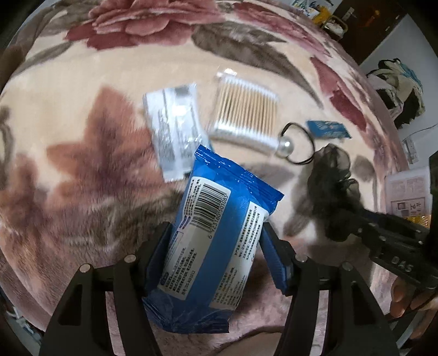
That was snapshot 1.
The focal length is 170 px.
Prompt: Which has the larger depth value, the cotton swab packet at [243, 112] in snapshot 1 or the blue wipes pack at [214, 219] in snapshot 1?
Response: The cotton swab packet

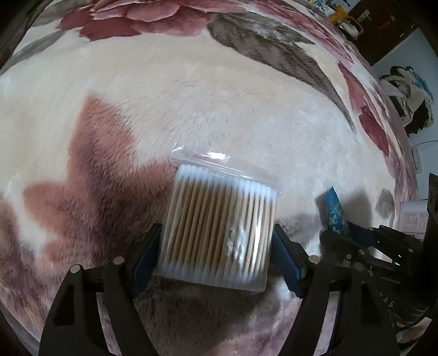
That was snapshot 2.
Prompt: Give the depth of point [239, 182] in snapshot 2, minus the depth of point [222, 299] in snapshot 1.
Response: 2.7 cm

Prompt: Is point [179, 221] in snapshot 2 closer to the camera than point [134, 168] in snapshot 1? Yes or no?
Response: Yes

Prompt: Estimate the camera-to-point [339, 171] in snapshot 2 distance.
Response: Approximately 15.3 cm

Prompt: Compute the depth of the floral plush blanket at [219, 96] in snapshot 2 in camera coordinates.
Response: Approximately 12.9 cm

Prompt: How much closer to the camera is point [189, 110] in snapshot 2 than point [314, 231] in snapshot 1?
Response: 4.4 cm

